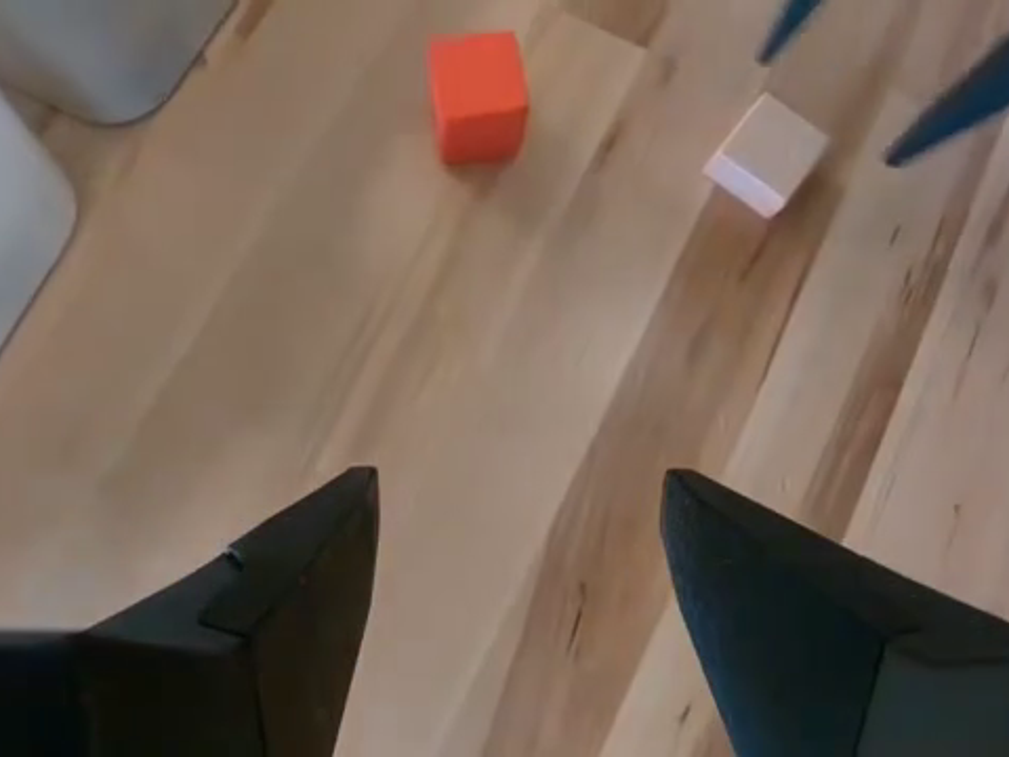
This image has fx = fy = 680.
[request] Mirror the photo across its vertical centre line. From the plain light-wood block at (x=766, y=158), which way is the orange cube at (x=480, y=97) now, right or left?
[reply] right
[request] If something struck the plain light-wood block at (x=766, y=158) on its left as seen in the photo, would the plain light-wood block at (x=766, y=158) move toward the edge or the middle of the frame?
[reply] the edge
